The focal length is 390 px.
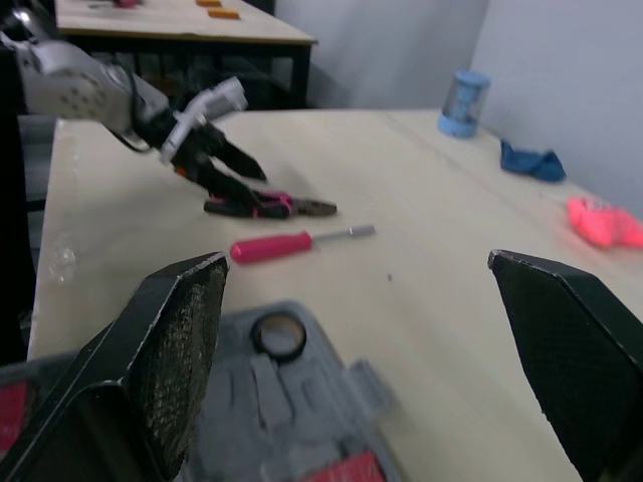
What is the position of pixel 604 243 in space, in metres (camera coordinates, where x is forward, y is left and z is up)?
(0.468, -0.346, -0.004)

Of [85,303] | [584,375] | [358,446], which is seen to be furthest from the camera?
[85,303]

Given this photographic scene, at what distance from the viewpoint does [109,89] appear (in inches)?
14.37

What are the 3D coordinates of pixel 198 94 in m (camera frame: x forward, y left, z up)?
(0.414, 0.130, 0.154)

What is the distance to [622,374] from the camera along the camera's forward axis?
5.9 centimetres

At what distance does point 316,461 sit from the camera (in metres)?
0.234

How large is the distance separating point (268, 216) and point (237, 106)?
12.2 cm

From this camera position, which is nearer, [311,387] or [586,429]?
[586,429]

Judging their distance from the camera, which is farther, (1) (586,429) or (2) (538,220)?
(2) (538,220)

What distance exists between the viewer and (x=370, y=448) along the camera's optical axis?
246 millimetres

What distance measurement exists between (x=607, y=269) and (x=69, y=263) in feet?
1.909

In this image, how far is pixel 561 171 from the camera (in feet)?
2.031

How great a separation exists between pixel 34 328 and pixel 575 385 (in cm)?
36.2

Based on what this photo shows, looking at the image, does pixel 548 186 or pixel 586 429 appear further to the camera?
pixel 548 186

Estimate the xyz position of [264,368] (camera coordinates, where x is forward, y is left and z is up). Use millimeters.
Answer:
(283, 40, -93)

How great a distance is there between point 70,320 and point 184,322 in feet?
0.987

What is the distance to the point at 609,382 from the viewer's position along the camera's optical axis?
62mm

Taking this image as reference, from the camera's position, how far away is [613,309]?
0.066 m

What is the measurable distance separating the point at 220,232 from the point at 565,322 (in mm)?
381

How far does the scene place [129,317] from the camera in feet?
0.212

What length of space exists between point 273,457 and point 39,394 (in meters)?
0.160

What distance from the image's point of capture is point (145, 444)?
2.35 inches

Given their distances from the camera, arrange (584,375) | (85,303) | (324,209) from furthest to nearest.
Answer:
(324,209) → (85,303) → (584,375)
